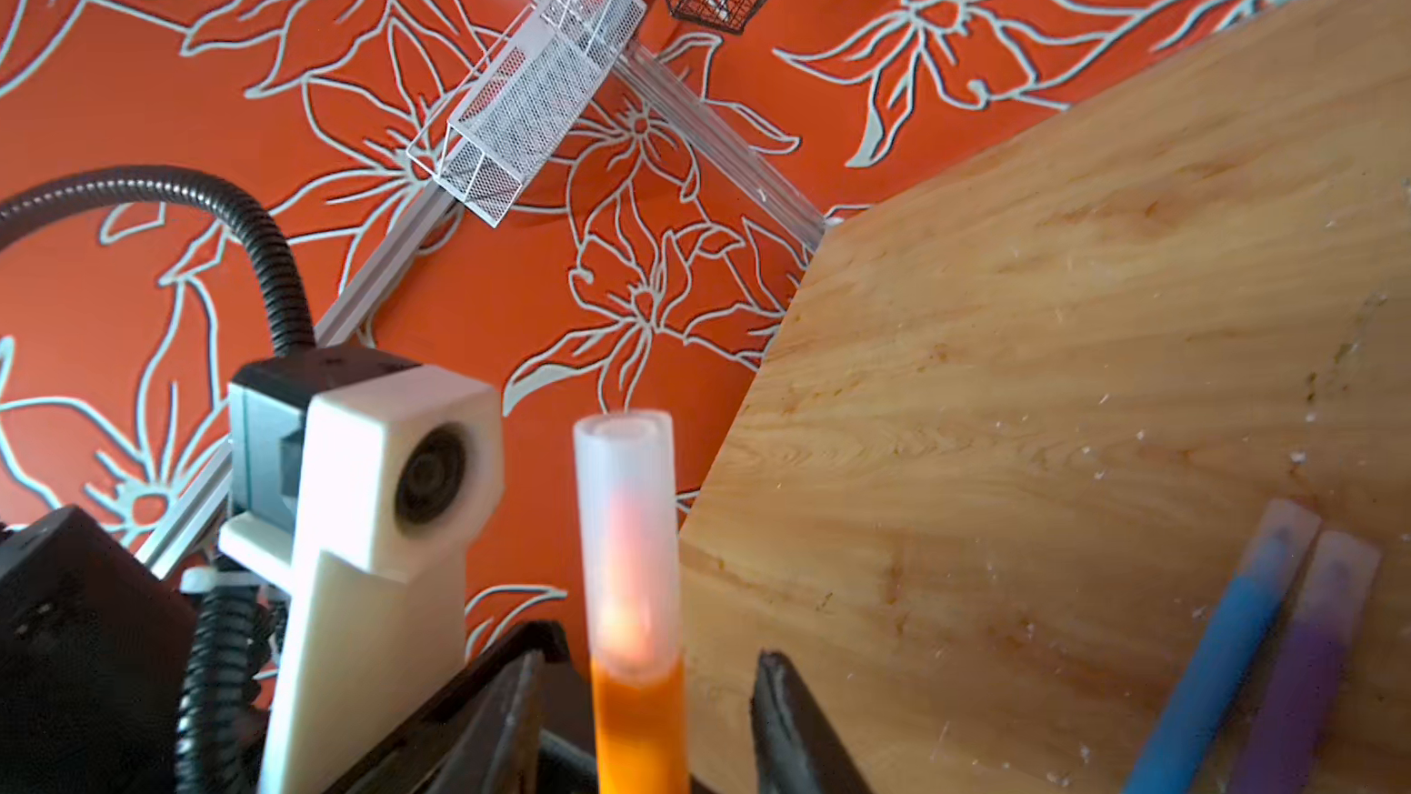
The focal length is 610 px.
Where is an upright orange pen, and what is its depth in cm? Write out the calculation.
Pixel: (642, 775)
Endpoints: (589, 660), (684, 654)
Span in pixels = √((684 − 589)² + (660 − 654)²) = 95 px
Physical span ≈ 1.5 cm
Depth = focal length × physical span / span in pixels = 610 × 1.5 / 95 = 9.6 cm
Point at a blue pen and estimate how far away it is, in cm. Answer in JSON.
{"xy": [1203, 698], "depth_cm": 23.2}
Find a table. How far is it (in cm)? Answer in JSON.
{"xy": [1024, 376], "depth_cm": 41.0}
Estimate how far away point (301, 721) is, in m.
0.113
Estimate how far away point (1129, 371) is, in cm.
34.7
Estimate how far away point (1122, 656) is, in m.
0.271
